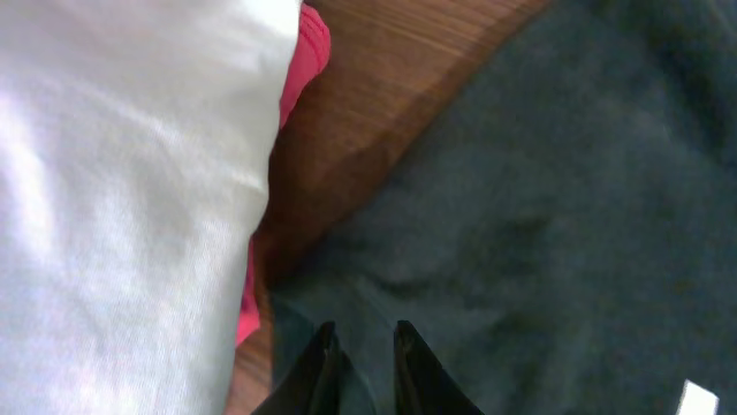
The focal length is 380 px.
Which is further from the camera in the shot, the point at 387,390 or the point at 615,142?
the point at 615,142

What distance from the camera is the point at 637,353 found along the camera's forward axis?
142mm

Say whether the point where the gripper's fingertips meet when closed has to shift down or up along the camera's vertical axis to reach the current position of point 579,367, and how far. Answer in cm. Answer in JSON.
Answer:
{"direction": "down", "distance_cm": 2.7}

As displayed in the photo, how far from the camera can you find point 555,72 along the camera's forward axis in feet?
0.539

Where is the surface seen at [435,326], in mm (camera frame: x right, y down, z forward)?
(26, 46, 146)

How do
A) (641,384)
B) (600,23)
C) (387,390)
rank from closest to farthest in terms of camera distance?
(387,390)
(641,384)
(600,23)

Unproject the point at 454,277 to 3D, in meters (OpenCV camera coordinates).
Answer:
(0.034, 0.027, 0.149)

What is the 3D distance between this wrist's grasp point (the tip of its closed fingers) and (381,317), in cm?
5.2

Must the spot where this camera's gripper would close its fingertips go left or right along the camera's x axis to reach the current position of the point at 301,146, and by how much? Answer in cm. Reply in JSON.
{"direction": "left", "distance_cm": 2.9}

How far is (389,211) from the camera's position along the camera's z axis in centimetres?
15.5

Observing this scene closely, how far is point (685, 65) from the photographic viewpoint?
0.157 meters

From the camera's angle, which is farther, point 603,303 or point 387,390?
point 603,303

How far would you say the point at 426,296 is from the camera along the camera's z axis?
0.147 meters

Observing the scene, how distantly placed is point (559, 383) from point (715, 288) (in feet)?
0.238

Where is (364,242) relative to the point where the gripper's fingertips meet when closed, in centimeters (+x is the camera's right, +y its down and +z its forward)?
(-0.1, -2.0, 5.8)

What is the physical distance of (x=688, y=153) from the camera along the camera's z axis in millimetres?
154

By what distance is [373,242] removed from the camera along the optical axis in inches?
6.00

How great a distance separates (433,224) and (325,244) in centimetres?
4.5

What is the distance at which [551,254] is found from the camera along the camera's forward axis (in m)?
0.150

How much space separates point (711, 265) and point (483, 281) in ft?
0.295

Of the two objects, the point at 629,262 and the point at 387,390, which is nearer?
the point at 387,390

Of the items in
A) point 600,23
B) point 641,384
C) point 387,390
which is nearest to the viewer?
point 387,390

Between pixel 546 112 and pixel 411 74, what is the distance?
0.062 metres

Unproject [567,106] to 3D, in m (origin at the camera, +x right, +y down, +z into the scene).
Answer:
(0.086, -0.044, 0.162)

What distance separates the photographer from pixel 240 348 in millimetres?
152

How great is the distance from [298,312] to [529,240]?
3.83 inches

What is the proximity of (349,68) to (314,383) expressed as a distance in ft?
0.469
